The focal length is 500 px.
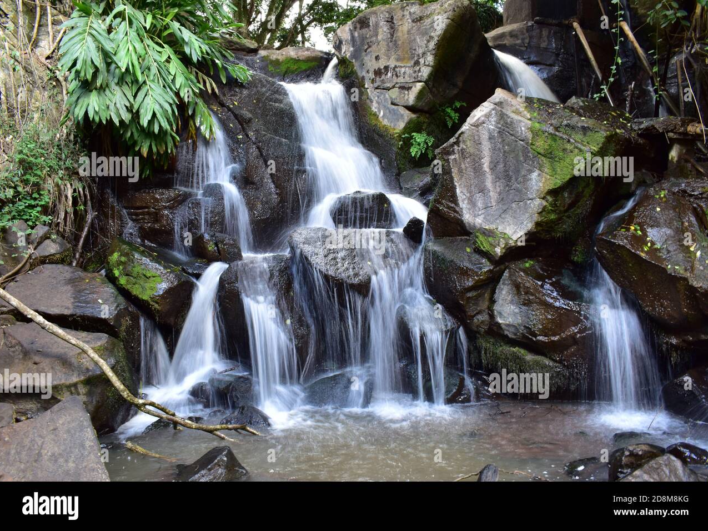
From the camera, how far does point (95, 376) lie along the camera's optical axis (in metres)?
5.01

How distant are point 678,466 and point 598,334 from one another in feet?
8.87

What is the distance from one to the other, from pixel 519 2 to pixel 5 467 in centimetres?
1482

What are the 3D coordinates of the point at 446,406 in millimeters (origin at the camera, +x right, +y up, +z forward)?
(1127, -1712, 6044)

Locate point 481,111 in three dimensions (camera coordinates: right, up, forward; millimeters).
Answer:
(1744, 2106, 6816)

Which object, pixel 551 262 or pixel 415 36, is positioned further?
pixel 415 36

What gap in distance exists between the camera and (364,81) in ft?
35.8

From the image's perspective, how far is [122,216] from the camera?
774 centimetres

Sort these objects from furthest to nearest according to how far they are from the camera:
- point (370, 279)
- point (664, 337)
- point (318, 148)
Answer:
point (318, 148), point (370, 279), point (664, 337)

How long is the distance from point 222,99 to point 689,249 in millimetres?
7788

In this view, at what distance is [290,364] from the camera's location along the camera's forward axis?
6580 millimetres

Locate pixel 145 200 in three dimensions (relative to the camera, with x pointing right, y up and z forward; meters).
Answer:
(-3.26, 1.01, 7.76)

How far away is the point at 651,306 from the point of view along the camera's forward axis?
557cm

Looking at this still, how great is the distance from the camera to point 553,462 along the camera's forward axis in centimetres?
446

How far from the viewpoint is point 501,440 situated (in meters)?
4.97

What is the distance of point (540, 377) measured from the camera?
5.99m

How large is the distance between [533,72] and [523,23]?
1697 millimetres

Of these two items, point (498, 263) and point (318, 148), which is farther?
point (318, 148)

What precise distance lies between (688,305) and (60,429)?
19.8ft

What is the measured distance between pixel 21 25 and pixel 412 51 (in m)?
6.92

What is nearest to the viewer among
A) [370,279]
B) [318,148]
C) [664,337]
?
[664,337]

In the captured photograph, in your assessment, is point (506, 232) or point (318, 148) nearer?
point (506, 232)

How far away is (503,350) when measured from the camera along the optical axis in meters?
6.21
